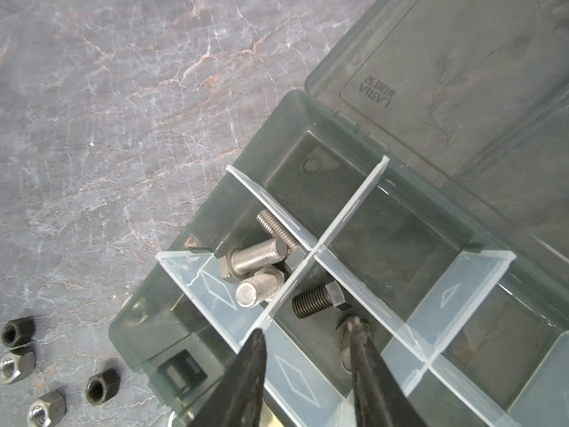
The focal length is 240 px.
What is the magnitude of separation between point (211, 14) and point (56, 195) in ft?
0.765

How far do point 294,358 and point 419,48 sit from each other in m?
0.234

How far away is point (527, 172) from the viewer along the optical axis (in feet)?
0.487

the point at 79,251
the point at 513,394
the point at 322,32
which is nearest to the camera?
the point at 513,394

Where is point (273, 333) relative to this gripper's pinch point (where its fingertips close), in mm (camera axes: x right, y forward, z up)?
(-15, 72, -29)

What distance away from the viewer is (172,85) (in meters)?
0.244

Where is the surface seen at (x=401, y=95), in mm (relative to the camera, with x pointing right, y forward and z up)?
(92, 177, 86)

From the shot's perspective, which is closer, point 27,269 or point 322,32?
point 322,32

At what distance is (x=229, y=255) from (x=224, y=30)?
0.665 feet

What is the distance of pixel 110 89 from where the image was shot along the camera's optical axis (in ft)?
0.872

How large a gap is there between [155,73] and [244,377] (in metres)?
0.280

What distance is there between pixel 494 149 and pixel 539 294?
9.1 centimetres

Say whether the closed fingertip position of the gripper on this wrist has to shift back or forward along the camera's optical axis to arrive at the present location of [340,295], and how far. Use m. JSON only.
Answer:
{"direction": "forward", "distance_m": 0.055}

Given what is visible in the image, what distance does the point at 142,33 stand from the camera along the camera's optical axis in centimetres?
26.3

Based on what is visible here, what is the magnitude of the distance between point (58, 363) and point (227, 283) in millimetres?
195

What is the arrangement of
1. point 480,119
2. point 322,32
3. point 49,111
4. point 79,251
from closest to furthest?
1. point 480,119
2. point 322,32
3. point 79,251
4. point 49,111

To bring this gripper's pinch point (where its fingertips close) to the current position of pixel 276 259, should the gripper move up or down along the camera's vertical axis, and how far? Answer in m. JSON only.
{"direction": "up", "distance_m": 0.020}

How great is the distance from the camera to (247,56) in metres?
0.224

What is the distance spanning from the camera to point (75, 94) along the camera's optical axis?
279 mm

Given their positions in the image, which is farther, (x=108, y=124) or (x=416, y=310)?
(x=108, y=124)

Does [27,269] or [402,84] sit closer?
[402,84]

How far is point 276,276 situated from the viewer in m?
0.167

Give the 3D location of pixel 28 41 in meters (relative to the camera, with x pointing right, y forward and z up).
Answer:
(-0.303, 0.311, 0.192)

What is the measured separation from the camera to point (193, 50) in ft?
0.793

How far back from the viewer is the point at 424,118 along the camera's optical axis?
171 millimetres

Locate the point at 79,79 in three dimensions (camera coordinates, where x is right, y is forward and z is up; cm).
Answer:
(-22.2, 28.0, 13.7)

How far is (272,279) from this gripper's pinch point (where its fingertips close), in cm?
6.8
